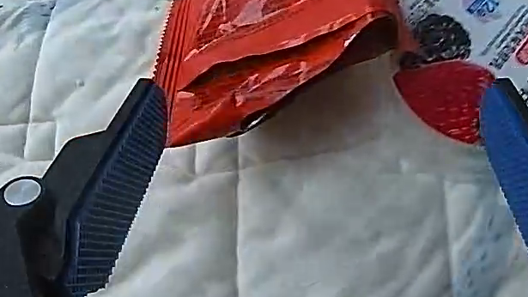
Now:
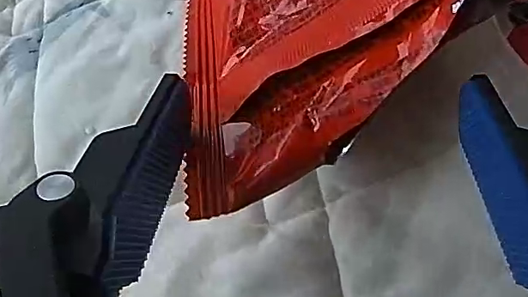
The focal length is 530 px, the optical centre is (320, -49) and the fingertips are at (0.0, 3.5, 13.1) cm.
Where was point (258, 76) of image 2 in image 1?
[208, 62]
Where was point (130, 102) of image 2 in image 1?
[113, 68]
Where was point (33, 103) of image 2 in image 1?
[38, 54]
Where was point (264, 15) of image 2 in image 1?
[223, 23]
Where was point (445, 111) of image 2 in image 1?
[348, 121]
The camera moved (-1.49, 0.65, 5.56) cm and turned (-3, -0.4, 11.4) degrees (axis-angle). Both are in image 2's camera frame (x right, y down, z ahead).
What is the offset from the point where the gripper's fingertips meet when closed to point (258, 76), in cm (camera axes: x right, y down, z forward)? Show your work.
In image 1: (208, 62)
Lens distortion: too large to triangulate
Depth by eye ≈ 12.3 cm
Right of the camera = (x - centre x) · depth / focal length = (258 - 320) · 12.3 / 530 = -1.4 cm
Down from the camera = (y - centre y) · depth / focal length = (76 - (-49)) · 12.3 / 530 = 2.9 cm
From the fingertips = (right, down, depth) - fingertips = (-1.4, 2.9, 12.3) - (0.0, 3.5, 13.1) = (-1.4, -0.6, -0.8) cm
Between the fingers? yes
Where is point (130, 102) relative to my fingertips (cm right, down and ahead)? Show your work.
In image 1: (113, 68)
Lens distortion: too large to triangulate
Depth by eye ≈ 15.7 cm
Right of the camera ≈ -6.1 cm
Down from the camera ≈ 4.8 cm
From the fingertips = (right, down, depth) - fingertips = (-6.1, 4.8, 15.7) - (0.0, 3.5, 13.1) = (-6.1, 1.3, 2.6) cm
Between the fingers? no
